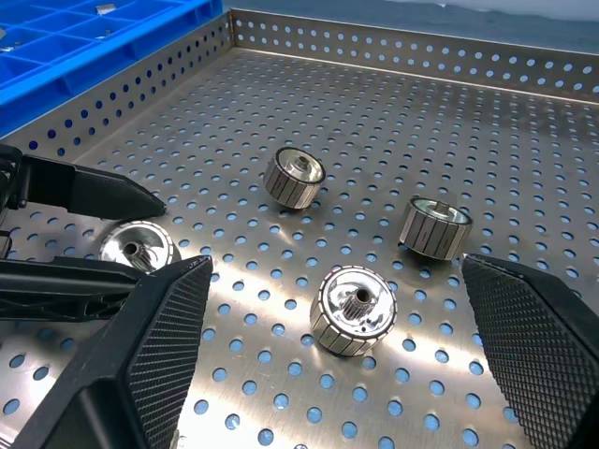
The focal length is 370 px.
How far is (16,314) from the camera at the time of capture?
155 millimetres

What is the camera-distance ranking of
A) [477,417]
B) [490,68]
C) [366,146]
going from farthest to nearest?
[490,68] > [366,146] > [477,417]

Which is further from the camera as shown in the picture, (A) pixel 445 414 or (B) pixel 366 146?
(B) pixel 366 146

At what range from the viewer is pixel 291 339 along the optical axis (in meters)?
0.189

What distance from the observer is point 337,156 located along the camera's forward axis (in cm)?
30.0

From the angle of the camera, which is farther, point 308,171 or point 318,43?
point 318,43

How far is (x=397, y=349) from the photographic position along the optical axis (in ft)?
0.608

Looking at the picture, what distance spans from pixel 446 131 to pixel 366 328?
0.231m

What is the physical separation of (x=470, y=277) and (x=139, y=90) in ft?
1.111

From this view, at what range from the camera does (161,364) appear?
69 mm

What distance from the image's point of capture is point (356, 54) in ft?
1.361

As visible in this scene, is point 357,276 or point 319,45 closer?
point 357,276

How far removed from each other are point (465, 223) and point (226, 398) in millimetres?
154

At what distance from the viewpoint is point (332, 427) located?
16.1cm

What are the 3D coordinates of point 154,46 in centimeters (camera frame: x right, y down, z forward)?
(-13.4, -17.2, 35.3)

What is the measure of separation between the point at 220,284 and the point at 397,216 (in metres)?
0.127

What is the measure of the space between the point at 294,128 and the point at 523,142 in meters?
0.198

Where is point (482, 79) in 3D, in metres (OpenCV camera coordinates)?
(0.198, -0.154, 0.386)

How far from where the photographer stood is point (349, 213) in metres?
0.255

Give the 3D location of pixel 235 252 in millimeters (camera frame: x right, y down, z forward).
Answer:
(-37, 17, 230)

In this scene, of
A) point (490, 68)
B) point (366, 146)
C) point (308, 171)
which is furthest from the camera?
point (490, 68)

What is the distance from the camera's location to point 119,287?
16.3cm

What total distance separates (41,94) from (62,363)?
199 millimetres
